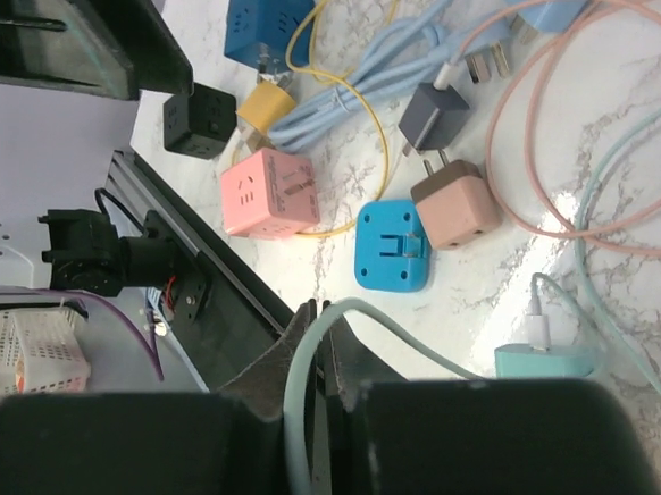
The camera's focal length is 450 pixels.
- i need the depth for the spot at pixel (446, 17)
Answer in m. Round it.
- Roughly 0.31 metres
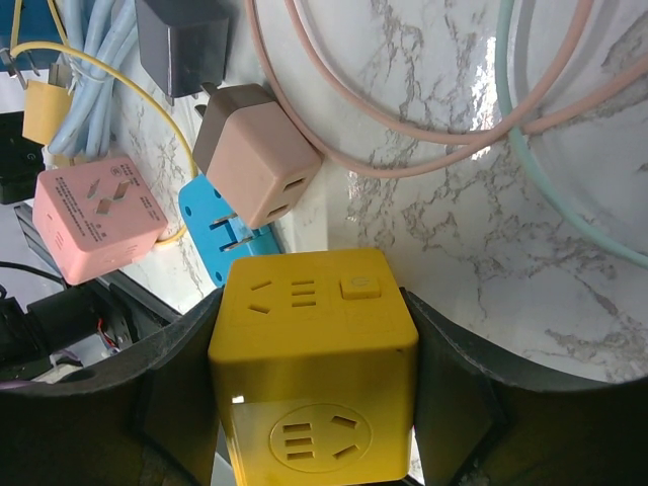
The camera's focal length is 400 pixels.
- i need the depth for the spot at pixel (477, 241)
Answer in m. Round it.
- Roughly 0.13 metres
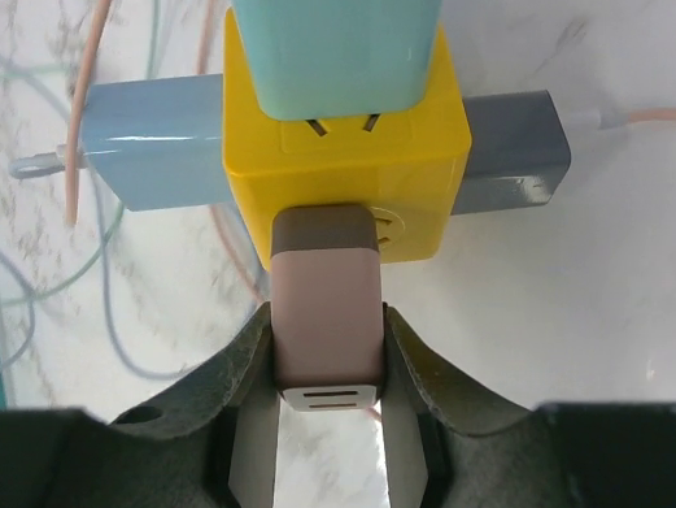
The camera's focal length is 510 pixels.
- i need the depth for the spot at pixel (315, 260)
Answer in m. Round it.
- Roughly 0.12 metres
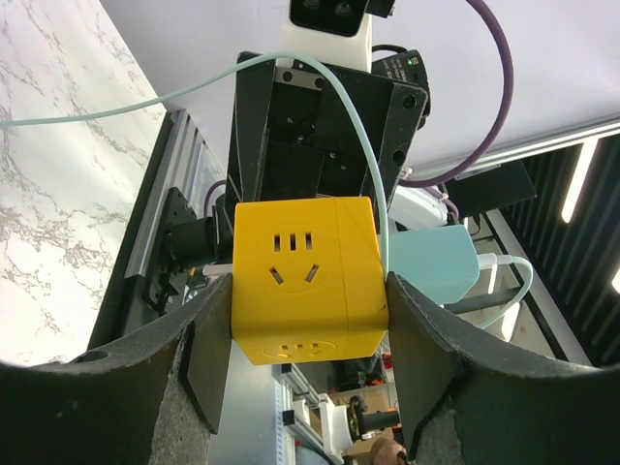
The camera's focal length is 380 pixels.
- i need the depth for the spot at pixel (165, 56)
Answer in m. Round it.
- Roughly 0.62 metres
